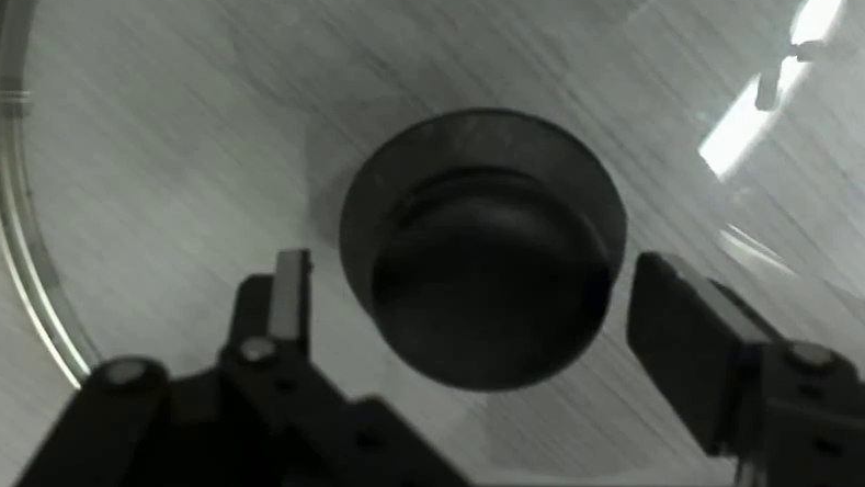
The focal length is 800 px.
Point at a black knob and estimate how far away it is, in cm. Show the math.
Pixel: (484, 223)
Opposite edges: (412, 127), (566, 364)
Apparent span = sqrt((566 - 412)^2 + (364 - 127)^2) = 283 px
True span ≈ 5.9 cm
Distance = focal length * true span / apparent span = 800 * 5.9 / 283 = 16.7 cm
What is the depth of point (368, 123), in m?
0.200
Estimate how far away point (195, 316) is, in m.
0.231
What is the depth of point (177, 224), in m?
0.219
